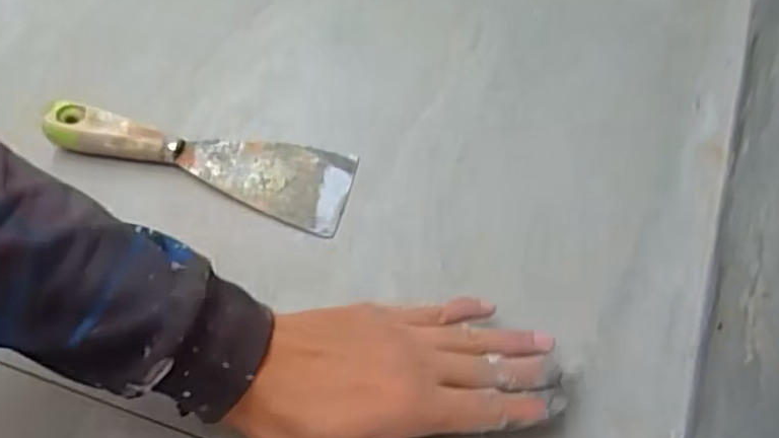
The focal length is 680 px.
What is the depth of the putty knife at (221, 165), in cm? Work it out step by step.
Opposite edges: (41, 122), (349, 199)
Actual span parallel to the image plane ≈ 21.0 cm
Span in pixels = √((349 - 41)² + (199 - 122)²) = 317 px
Depth = focal length × actual span / span in pixels = 680 × 21.0 / 317 = 45.0 cm
